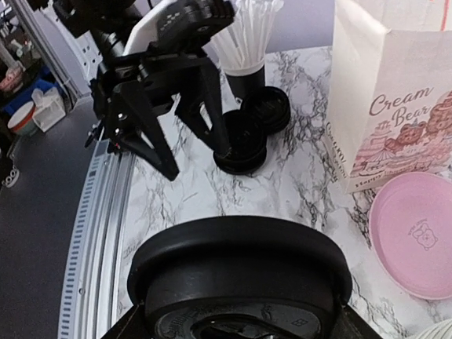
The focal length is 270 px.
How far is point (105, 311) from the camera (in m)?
0.358
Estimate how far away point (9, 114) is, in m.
0.758
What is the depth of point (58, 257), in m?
0.428
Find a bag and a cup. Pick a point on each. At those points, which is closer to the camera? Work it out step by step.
Bag: at (411, 79), depth: about 21.5 cm
Cup: at (244, 81), depth: about 47.6 cm
Comparison: 21.5 < 47.6
Closer: bag
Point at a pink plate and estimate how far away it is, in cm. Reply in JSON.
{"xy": [425, 224], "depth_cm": 33.3}
